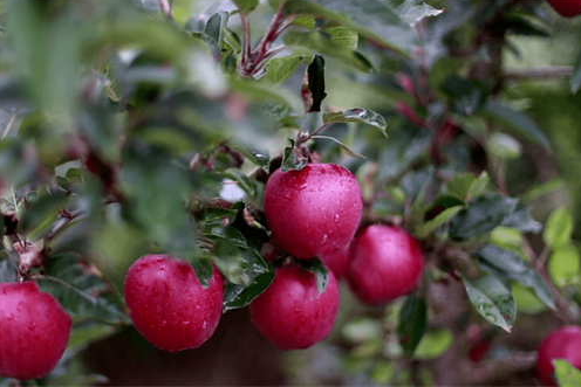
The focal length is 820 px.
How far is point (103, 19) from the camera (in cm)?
40.3
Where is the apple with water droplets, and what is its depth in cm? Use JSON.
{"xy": [19, 330], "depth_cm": 53.7}
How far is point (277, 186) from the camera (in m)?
0.543
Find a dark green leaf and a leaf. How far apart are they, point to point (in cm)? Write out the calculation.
Dark green leaf: pixel (482, 215), depth ≈ 66.7 cm
Leaf: pixel (517, 271), depth ≈ 67.3 cm
Offset in the image plane ≈ 5.5 cm
Depth offset = 67.3 - 66.7 = 0.6 cm
Total distance = √(offset in the image plane² + depth offset²) = √(5.5² + 0.6²) = 5.5 cm
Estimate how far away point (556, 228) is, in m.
0.790
